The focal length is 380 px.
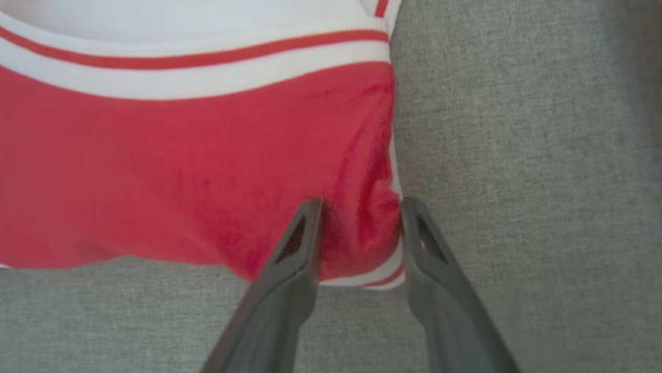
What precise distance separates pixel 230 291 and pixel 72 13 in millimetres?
108

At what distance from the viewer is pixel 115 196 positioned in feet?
0.401

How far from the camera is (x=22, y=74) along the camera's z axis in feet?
0.441

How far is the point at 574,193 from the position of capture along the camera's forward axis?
0.100 metres

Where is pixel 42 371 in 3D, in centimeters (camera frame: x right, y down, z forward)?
(-9.9, 6.4, 14.0)

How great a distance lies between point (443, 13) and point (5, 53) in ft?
0.481

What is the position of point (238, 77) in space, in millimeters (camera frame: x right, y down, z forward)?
(-28, -33, 115)

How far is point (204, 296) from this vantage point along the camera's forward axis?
125 millimetres

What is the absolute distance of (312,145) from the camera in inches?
4.26

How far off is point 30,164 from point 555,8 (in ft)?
0.573

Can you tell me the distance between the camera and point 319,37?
10.8 cm

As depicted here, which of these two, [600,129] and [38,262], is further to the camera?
[38,262]

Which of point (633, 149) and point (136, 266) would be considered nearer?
point (633, 149)

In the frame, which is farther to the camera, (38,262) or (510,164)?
(38,262)

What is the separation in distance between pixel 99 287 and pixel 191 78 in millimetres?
77

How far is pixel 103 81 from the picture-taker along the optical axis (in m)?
0.126

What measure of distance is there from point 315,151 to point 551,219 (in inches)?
2.74

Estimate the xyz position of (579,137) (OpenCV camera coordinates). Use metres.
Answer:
(0.071, -0.014, 0.101)

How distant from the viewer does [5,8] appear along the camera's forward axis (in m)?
0.133

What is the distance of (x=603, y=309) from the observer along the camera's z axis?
3.82 inches

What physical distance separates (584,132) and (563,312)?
2.02 inches
